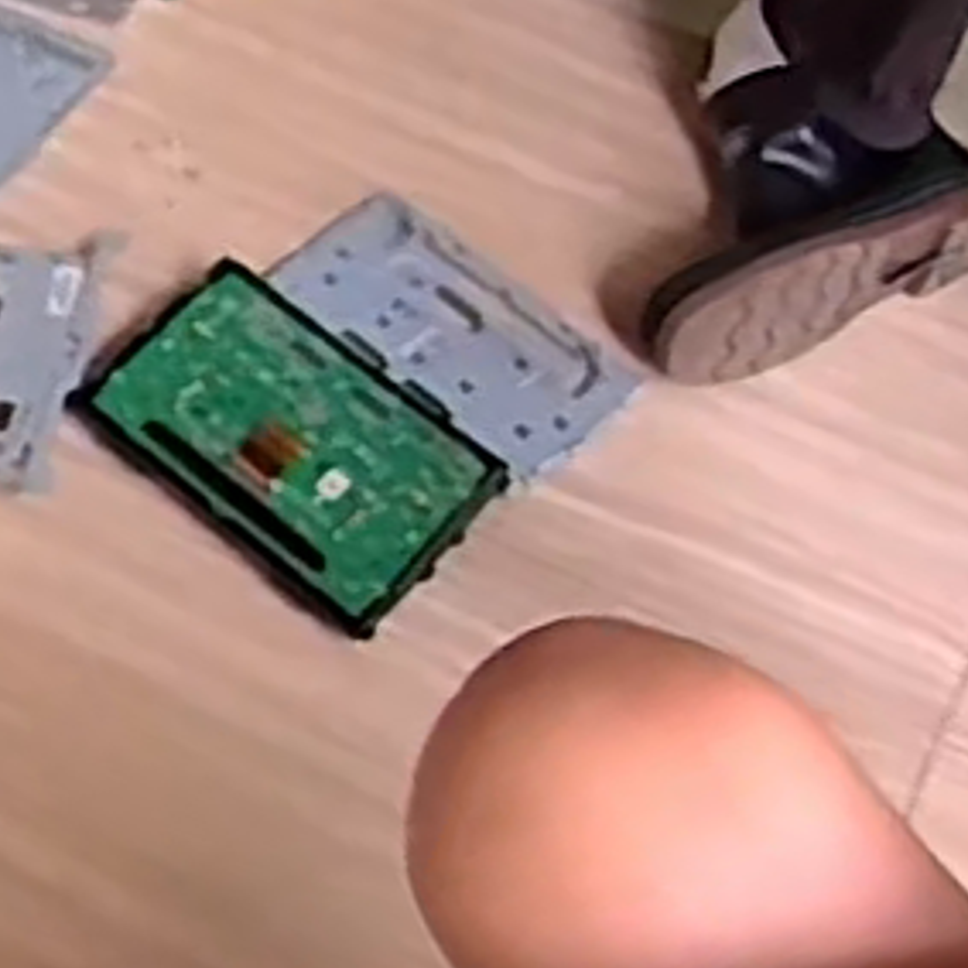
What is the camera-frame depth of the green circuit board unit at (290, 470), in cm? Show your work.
Edge pixels: (147, 324), (436, 567)
True span across the view: about 19.3 cm
Span in pixels = sqrt((436 - 147)^2 + (567 - 324)^2) = 378 px
Focal length: about 2000 px
Distance from the camera = focal length * true span / span in pixels = 2000 * 19.3 / 378 = 102.1 cm
